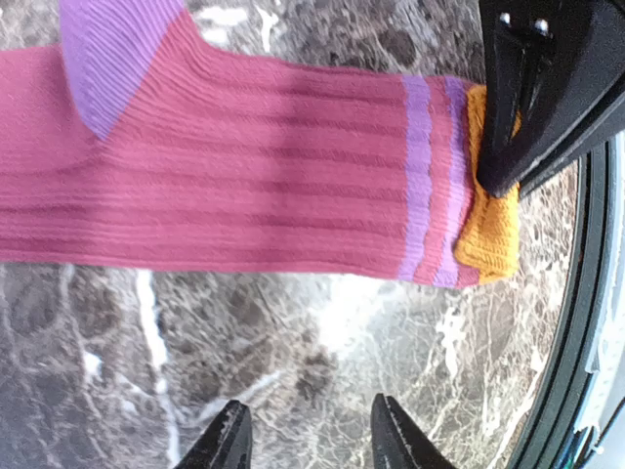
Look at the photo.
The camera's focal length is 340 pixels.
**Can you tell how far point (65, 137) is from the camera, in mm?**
82 mm.

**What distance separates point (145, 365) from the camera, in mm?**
96 mm.

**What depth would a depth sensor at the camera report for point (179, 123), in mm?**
92 mm.

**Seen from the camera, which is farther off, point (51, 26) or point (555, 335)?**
Point (555, 335).

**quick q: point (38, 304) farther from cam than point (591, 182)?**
Nope.

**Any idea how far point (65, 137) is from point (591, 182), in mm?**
258 mm.

